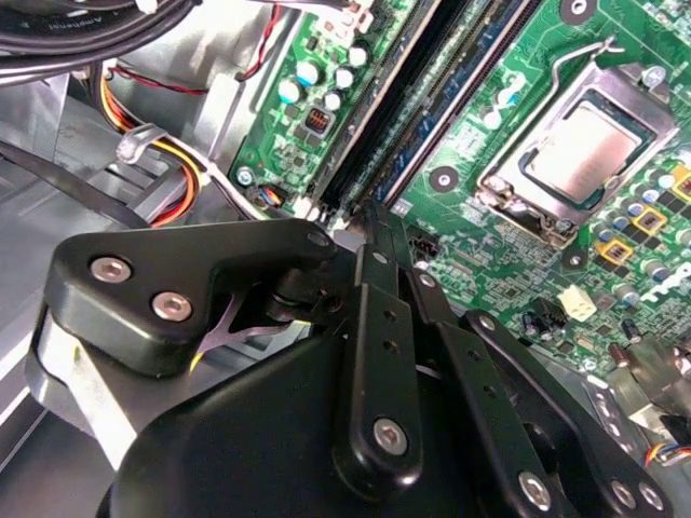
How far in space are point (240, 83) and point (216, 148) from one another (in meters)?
0.031

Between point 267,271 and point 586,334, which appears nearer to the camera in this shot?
point 267,271

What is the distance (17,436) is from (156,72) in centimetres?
14.8

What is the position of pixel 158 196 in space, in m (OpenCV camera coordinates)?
(-0.066, -0.021, 0.152)

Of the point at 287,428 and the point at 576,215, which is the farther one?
the point at 576,215

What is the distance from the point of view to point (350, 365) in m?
0.077

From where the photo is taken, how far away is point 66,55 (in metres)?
0.111

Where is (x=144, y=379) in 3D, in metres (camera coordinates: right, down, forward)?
(-0.033, 0.020, 0.070)

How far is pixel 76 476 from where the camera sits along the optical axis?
0.168m

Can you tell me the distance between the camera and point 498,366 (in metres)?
0.109

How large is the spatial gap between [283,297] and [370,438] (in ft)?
0.177

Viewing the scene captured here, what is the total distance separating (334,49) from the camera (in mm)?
151

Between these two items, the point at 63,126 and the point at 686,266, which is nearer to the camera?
the point at 63,126

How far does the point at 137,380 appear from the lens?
6.9 centimetres

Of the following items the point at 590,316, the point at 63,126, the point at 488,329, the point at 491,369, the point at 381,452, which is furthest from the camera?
the point at 590,316

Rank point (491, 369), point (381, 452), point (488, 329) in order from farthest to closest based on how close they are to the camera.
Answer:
point (488, 329)
point (491, 369)
point (381, 452)

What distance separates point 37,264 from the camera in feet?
0.349

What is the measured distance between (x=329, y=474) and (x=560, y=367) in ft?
0.720

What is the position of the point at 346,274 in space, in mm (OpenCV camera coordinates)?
(1, 5, 119)

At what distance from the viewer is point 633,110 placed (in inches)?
6.14

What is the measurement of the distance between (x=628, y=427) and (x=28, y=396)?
0.267m

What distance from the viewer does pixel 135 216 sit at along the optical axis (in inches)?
5.14

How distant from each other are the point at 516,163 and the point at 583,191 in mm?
31
